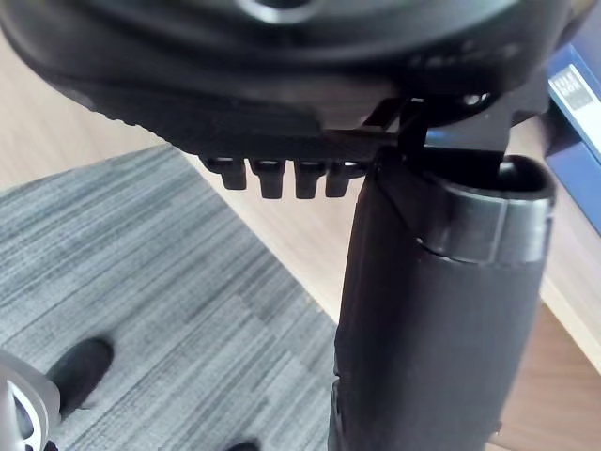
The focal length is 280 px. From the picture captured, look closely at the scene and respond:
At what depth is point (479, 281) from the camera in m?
0.039

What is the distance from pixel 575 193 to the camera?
1.002 feet

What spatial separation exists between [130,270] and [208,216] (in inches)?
6.98

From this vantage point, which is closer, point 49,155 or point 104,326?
point 49,155

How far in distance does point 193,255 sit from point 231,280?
91 millimetres

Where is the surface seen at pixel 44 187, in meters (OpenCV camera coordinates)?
(-0.478, -0.095, 0.503)

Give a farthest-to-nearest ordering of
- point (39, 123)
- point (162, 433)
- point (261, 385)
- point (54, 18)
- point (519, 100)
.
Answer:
point (261, 385), point (162, 433), point (39, 123), point (519, 100), point (54, 18)

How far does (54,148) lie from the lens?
1.392 feet

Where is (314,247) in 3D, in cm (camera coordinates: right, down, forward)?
(0.5, 1.6, 63.1)

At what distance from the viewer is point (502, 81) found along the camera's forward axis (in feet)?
0.139

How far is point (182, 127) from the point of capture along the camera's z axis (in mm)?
67

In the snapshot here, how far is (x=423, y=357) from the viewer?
44 mm

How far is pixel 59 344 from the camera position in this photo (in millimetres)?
460

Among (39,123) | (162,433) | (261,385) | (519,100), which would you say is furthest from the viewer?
(261,385)

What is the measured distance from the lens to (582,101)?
258mm

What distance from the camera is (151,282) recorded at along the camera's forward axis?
21.06 inches

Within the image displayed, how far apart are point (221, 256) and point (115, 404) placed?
0.989 feet

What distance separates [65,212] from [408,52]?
655mm

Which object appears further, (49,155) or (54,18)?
(49,155)

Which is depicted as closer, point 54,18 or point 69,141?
point 54,18

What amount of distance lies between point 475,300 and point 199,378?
594mm

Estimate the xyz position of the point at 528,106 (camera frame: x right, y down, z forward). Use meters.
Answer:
(0.051, -0.032, 0.067)

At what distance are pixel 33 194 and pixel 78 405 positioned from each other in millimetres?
365
